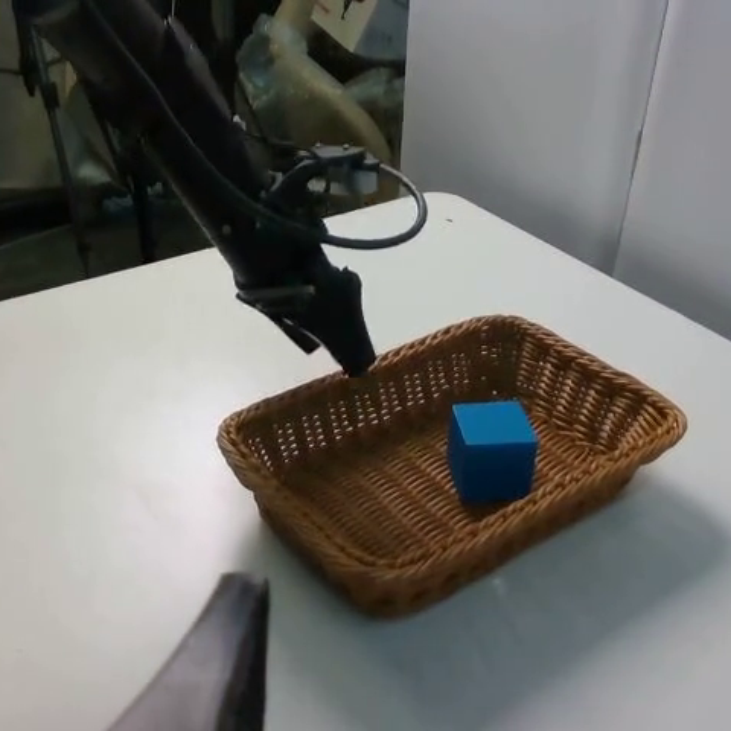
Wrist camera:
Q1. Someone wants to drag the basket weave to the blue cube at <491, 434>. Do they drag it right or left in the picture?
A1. right

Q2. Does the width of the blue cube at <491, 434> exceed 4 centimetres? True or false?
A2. True.

